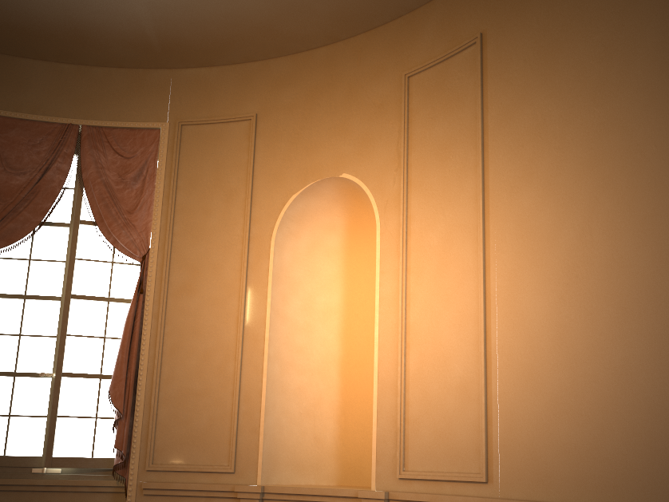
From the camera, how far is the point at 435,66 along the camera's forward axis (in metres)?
4.95

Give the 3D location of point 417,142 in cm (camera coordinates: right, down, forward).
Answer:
(58, -74, 491)

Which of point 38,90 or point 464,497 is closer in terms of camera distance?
point 464,497

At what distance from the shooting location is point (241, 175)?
5739 millimetres

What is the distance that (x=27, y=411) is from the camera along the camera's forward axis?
5.57 metres

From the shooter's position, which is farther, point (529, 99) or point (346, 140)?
point (346, 140)

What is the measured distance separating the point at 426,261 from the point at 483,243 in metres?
0.49

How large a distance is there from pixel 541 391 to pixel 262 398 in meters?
2.23

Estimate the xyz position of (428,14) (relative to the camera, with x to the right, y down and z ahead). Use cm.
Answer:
(67, -167, 512)

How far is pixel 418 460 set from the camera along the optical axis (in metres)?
4.28

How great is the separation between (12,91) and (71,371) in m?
2.35

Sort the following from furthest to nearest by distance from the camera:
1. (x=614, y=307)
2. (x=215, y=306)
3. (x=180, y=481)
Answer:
1. (x=215, y=306)
2. (x=180, y=481)
3. (x=614, y=307)

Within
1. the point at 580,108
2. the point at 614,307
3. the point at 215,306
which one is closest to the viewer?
the point at 614,307

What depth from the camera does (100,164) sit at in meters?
5.98

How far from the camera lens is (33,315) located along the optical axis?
5.78 metres

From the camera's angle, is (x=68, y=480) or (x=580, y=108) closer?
(x=580, y=108)

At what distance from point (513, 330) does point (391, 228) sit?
1315 mm

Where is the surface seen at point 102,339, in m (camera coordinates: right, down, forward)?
(-1.84, 0.71, 5.71)

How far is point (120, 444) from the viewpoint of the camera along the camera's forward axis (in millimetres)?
5258

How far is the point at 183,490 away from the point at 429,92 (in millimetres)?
3331

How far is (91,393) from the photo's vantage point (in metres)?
5.57

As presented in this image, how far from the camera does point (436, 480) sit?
414cm

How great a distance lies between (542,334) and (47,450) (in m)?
3.82
